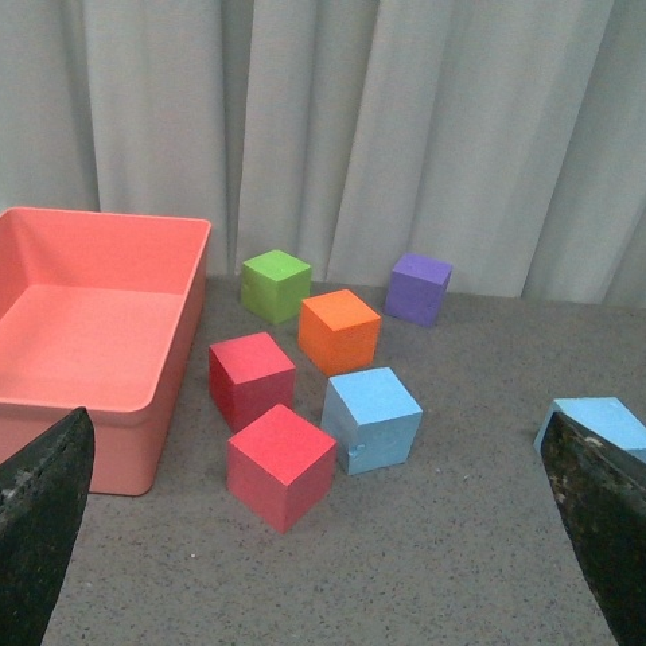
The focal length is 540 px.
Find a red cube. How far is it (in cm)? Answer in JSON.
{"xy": [252, 373], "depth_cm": 46.4}
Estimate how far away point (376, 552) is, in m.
0.391
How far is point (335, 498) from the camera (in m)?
0.430
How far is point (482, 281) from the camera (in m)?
0.720
